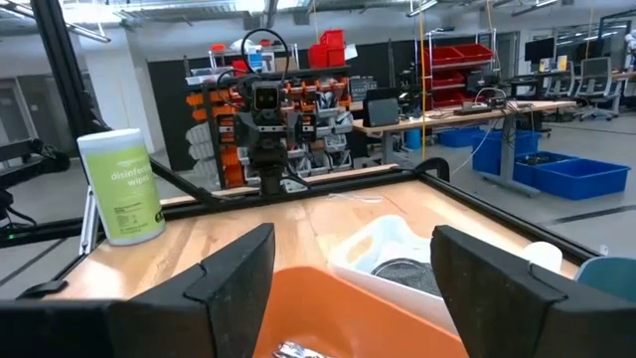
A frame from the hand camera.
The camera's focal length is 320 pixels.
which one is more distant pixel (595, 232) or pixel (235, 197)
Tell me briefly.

Probably pixel (595, 232).

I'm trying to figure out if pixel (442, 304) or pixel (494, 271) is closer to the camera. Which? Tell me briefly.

Pixel (494, 271), I think.

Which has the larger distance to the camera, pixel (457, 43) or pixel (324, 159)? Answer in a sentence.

It's pixel (457, 43).

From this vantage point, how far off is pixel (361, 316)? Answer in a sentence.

That's 28.3 cm.

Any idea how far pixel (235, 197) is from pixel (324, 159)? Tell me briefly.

Roughly 163.8 cm in a straight line.

